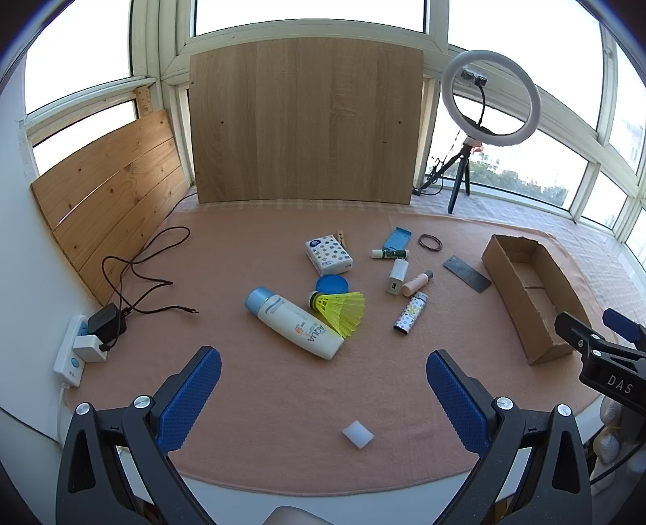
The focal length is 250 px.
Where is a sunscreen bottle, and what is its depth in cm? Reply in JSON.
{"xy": [292, 322], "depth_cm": 31.6}
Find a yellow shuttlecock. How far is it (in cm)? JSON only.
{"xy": [341, 311], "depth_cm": 31.7}
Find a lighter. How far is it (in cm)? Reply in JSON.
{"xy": [410, 313], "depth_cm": 34.8}
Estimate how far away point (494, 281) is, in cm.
40.6
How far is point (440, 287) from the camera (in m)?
0.401
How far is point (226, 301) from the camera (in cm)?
36.9
